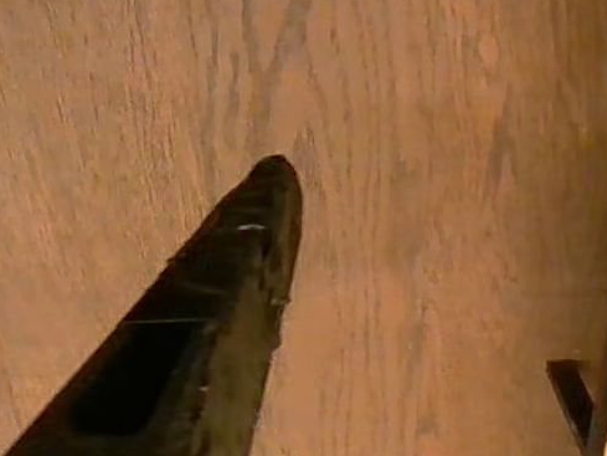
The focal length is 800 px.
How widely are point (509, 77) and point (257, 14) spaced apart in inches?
5.59

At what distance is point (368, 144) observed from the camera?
474 millimetres

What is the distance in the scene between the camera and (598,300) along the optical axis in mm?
525

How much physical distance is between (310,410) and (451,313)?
0.392 ft

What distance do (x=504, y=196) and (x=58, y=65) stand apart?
25.5 centimetres

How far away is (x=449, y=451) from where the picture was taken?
58.7 cm

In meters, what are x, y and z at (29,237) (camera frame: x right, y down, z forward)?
(-0.149, 0.006, 0.502)

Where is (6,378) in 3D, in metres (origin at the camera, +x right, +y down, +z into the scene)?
(-0.176, 0.093, 0.547)

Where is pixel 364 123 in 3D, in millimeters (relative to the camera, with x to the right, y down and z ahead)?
(36, -60, 468)

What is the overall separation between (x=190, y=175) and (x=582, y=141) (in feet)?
0.759

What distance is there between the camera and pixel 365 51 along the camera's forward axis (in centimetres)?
44.8

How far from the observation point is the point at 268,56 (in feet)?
1.478

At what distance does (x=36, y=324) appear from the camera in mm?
529

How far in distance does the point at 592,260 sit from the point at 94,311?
31.3cm

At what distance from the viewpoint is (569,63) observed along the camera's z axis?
0.447 meters

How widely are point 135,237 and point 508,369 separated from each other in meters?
0.260

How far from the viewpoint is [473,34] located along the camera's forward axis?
0.440 m

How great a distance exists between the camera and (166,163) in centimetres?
48.1
